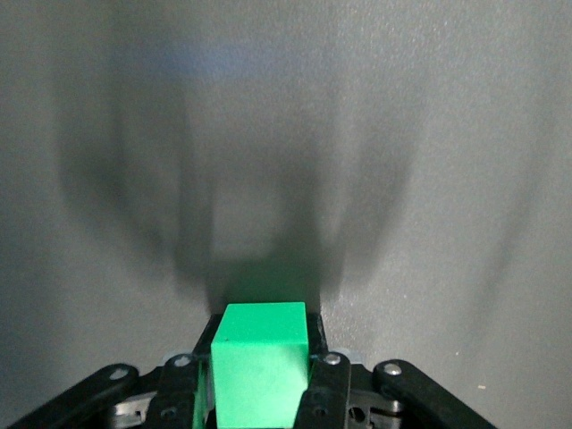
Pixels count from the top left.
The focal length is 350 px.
Prompt: which of the spot at x=172, y=46 and the spot at x=31, y=332 does the camera see from farther away
Response: The spot at x=31, y=332.

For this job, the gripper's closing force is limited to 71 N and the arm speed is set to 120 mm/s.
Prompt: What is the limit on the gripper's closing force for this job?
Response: The closing force is limited to 71 N.

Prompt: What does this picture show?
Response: A black robotic gripper with metal screws holds a bright green block above a plain grey surface marked by soft shadows.

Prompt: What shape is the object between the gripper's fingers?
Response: It is shaped like a cube.

